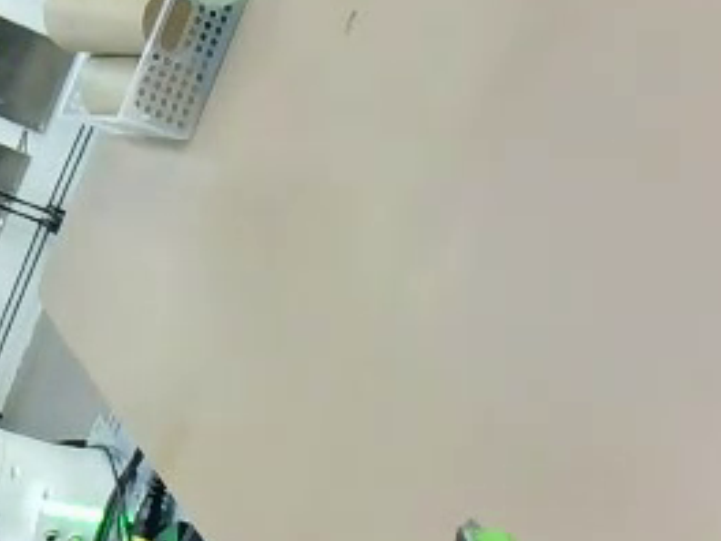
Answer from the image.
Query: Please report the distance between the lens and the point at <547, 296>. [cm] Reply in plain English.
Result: 42.9 cm.
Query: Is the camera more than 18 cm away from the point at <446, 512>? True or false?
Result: True
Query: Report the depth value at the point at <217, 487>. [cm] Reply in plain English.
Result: 62.0 cm.
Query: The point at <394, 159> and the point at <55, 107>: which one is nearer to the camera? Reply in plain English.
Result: Should be the point at <394, 159>.
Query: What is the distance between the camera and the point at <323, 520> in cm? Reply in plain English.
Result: Estimated at 51.0 cm.
